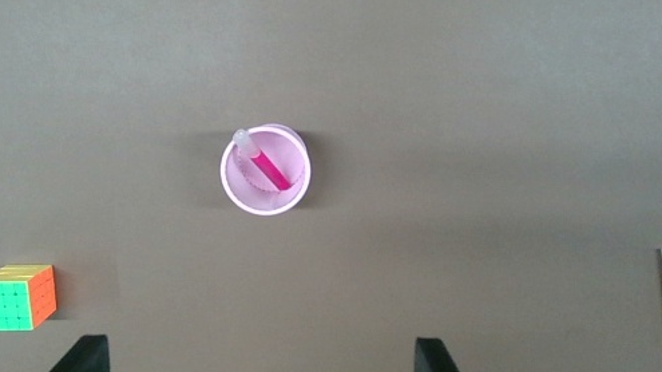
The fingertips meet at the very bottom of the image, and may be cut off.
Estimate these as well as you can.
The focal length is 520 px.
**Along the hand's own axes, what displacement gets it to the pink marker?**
left by 38 mm, up by 57 mm, forward by 360 mm

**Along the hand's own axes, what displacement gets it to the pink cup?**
left by 45 mm, up by 9 mm, forward by 434 mm

